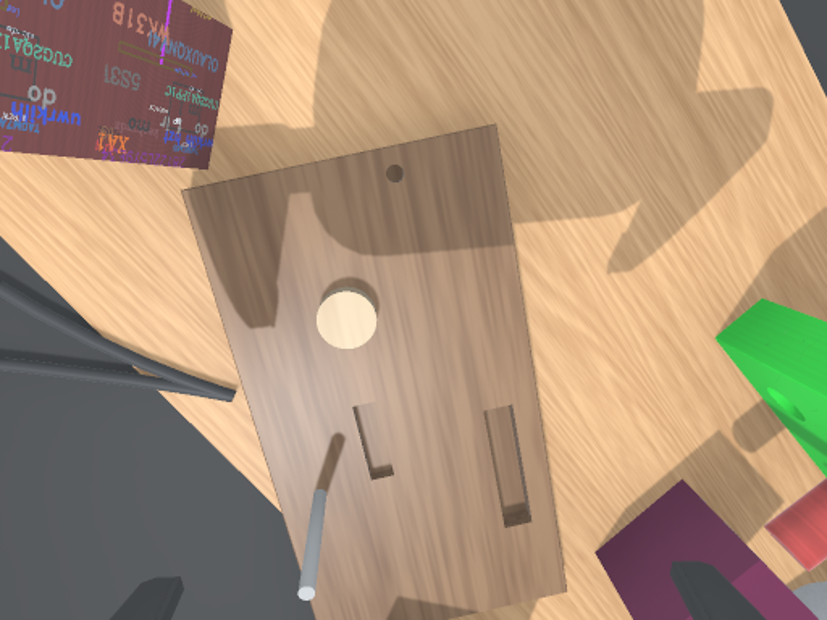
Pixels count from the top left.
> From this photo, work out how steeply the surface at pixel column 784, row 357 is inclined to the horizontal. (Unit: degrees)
90°
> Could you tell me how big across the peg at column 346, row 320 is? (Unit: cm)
2.0 centimetres
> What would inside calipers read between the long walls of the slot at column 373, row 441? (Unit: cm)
0.9 centimetres
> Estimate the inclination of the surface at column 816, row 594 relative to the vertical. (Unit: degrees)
0°
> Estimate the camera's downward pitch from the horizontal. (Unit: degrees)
74°
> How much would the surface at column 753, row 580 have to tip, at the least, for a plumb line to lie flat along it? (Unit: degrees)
90°
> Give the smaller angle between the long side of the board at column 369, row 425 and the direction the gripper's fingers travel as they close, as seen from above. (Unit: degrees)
81°
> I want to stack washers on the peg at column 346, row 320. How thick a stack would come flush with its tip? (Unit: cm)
0.7 centimetres
